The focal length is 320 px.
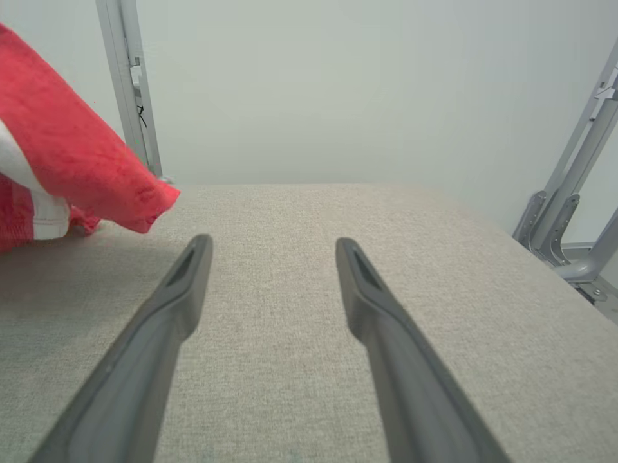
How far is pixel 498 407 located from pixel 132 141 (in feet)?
2.44

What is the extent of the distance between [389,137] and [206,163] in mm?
427

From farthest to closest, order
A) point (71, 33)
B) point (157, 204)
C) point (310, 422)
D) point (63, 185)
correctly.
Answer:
point (71, 33)
point (157, 204)
point (310, 422)
point (63, 185)

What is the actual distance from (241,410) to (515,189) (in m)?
0.91

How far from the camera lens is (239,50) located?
1.985 feet

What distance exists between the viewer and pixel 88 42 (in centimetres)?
54.5

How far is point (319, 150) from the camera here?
0.73 metres

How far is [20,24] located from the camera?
19.93 inches

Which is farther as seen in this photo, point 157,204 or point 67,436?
point 157,204

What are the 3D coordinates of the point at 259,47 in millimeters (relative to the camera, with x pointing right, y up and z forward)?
(-99, 365, 608)

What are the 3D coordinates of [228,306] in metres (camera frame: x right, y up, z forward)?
(-0.064, -0.059, 0.243)

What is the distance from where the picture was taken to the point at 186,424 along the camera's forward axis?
171 millimetres

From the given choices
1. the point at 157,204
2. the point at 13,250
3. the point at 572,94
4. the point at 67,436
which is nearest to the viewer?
the point at 67,436

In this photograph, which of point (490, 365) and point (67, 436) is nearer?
point (67, 436)

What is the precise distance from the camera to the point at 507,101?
72.9 centimetres

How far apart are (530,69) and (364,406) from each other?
80.7 cm

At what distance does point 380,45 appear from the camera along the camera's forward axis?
0.64 metres

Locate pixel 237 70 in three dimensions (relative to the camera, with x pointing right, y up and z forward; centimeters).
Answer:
(-14.6, 32.9, 62.2)

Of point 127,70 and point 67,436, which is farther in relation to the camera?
point 127,70

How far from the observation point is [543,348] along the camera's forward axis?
0.25m

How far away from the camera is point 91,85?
583 millimetres

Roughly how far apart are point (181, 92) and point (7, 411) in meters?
0.62

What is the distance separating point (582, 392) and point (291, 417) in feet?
0.66
